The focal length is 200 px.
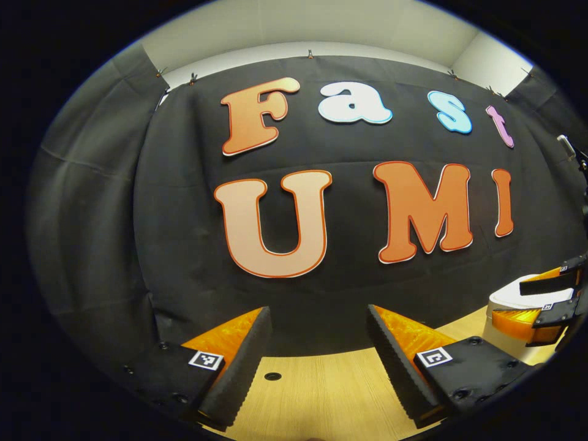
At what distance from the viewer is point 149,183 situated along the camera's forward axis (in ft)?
1.570

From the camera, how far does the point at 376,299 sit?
459 mm

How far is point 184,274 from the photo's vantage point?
477 millimetres

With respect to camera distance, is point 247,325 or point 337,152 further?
point 337,152

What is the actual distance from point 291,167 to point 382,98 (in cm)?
43.1

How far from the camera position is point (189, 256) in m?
0.490

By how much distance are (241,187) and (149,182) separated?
31.7 centimetres

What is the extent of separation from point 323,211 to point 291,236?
10.7cm

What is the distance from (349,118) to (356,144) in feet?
0.341

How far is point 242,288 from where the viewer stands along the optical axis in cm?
48.7

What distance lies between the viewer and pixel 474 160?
0.432 metres

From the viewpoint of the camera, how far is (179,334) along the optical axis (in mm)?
421

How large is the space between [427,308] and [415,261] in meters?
0.201

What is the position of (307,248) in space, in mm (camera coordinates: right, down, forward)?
(32, 79, 475)

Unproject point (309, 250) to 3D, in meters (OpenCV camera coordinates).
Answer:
(0.038, 0.085, 0.474)

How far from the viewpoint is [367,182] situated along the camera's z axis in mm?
471

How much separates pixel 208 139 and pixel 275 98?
258 mm

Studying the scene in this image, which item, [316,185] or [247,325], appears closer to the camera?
[247,325]

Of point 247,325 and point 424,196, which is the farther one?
point 424,196

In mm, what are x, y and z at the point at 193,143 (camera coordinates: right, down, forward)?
(-336, -287, 538)

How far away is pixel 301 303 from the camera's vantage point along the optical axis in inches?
18.62
